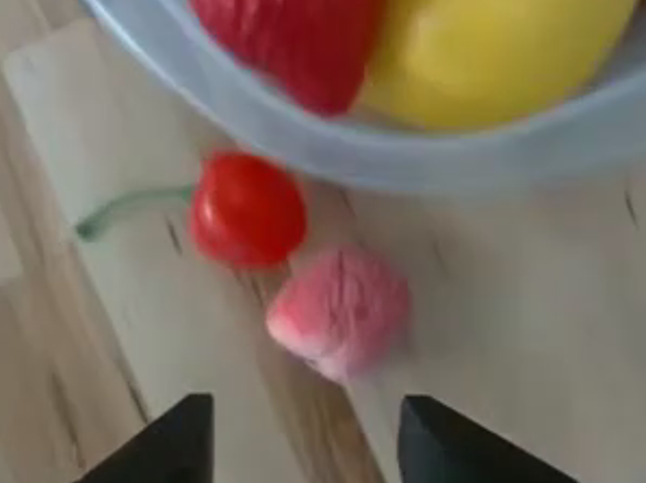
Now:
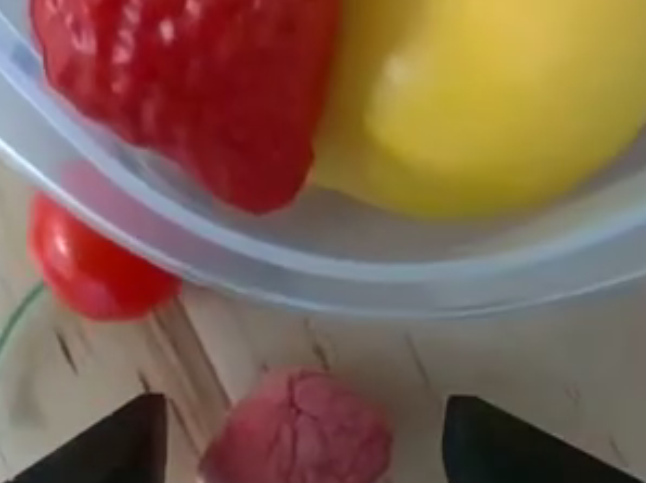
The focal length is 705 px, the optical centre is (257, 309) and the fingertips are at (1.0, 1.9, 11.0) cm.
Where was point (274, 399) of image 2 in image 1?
[327, 263]
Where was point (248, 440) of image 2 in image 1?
[307, 289]
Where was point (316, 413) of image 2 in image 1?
[357, 274]
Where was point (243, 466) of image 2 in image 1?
[302, 306]
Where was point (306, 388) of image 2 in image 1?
[351, 258]
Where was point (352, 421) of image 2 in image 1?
[383, 282]
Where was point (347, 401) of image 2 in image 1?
[379, 262]
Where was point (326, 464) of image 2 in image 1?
[363, 308]
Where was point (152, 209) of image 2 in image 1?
[264, 103]
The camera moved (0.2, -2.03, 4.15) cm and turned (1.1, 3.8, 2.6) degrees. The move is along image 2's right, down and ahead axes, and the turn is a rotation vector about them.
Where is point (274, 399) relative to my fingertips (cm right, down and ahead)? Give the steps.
Same point in image 1: (327, 263)
Lens distortion: small
Without the rotation = (327, 263) rotated by (-1.1, -3.8, -2.6) degrees = (278, 275)
Shift in y = 275 - 399 = -124 px
Pixels from centre = 275 - 309 = -34 px
Depth = (focal length · move down - pixels from centre · move ahead) / shift = (705 · (-2.03) - (-34) · 4.15) / (-124) = (-1431.15 - (-141.1)) / (-124) = -1290.05 / (-124) = 10.4 cm
Right of the camera = (x - centre x) · depth / focal length = (274 - 257) · 10.4 / 705 = 0.3 cm
Down from the camera = (y - centre y) · depth / focal length = (399 - 309) · 10.4 / 705 = 1.3 cm
Offset = (right, down, depth) - fingertips = (0.3, 1.3, 10.4) - (1.0, 1.9, 11.0) = (-0.7, -0.6, -0.6) cm
If I closed now, would that point be between the fingertips? yes
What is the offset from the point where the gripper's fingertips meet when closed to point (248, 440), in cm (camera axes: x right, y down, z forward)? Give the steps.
Same point in image 1: (307, 289)
Lens distortion: small
Without the rotation = (307, 289) rotated by (-1.1, -3.8, -2.6) degrees = (260, 301)
Shift in y = 301 - 440 = -139 px
Pixels from centre = 301 - 309 = -8 px
Depth = (focal length · move down - pixels from centre · move ahead) / shift = (705 · (-2.03) - (-8) · 4.15) / (-139) = (-1431.15 - (-33.2)) / (-139) = -1397.95 / (-139) = 10.1 cm
Right of the camera = (x - centre x) · depth / focal length = (248 - 257) · 10.1 / 705 = -0.1 cm
Down from the camera = (y - centre y) · depth / focal length = (440 - 309) · 10.1 / 705 = 1.9 cm
Offset = (right, down, depth) - fingertips = (-0.1, 1.9, 10.1) - (1.0, 1.9, 11.0) = (-1.1, 0.0, -0.9) cm
If I closed now, would that point be between the fingertips? yes
